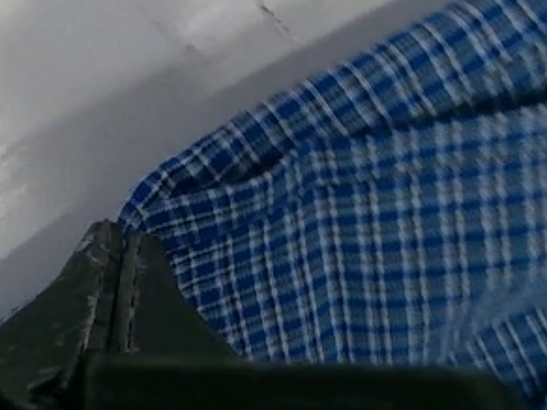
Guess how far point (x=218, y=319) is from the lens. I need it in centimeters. around 19.3 centimeters
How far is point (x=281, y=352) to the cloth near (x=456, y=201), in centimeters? around 5.9 centimeters
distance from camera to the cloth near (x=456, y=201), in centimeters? around 19.4 centimeters
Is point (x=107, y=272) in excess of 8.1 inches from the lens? no
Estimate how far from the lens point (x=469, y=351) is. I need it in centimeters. around 21.5 centimeters
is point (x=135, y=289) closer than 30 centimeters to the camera yes
